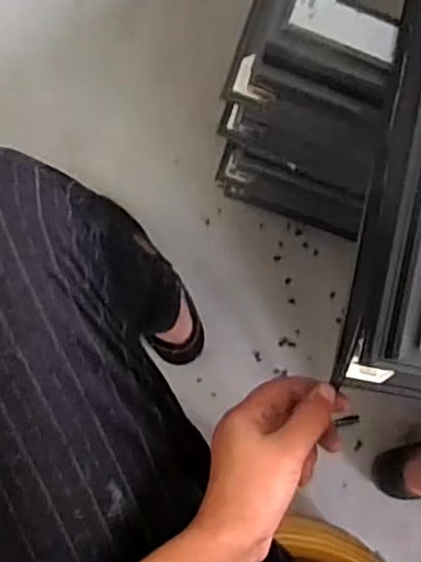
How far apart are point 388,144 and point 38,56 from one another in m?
0.645

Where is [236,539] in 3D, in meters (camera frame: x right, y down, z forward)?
(0.015, 0.147, 0.349)

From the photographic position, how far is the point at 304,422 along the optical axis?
38.8 cm

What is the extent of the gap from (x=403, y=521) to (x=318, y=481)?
143 millimetres

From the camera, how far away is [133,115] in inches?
36.69

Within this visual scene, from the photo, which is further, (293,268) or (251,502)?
(293,268)

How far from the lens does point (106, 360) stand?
16.29 inches

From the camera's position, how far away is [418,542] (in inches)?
33.92

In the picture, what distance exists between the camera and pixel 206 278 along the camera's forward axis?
2.992ft

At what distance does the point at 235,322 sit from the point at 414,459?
308 millimetres

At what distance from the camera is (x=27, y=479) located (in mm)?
387

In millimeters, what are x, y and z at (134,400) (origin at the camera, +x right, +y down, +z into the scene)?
(-48, 79, 419)

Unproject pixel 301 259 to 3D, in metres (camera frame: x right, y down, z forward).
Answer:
(0.131, -0.027, 0.904)

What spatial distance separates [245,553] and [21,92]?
76.1 cm

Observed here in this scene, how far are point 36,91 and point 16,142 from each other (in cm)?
7.4

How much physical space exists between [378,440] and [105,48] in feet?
2.171

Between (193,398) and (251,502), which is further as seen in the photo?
(193,398)

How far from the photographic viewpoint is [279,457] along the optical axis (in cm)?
37.0

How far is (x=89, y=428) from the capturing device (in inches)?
15.77

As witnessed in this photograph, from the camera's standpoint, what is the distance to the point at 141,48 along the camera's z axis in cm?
93.5
